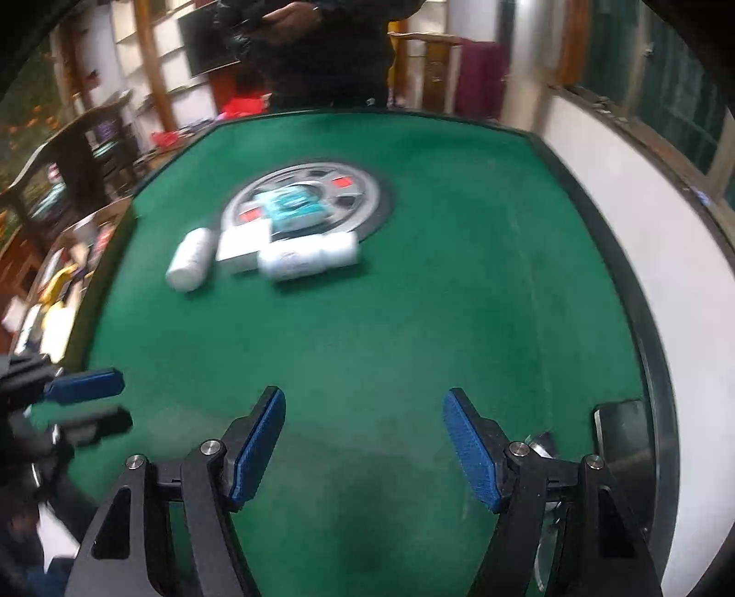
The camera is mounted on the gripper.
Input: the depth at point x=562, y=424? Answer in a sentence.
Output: The depth is 6.5 inches.
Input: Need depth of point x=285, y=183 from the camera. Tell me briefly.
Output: Maybe 13.8 inches.
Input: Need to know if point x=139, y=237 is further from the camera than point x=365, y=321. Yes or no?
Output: Yes.
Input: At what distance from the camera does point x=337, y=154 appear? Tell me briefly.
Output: Close to 15.6 inches.
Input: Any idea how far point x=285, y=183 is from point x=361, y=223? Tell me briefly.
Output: Around 5.8 inches.
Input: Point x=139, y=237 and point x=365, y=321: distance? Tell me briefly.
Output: Straight line: 14.7 inches.
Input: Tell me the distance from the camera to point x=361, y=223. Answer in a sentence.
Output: I'd estimate 11.5 inches.
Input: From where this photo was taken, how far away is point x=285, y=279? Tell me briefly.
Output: Roughly 9.4 inches.
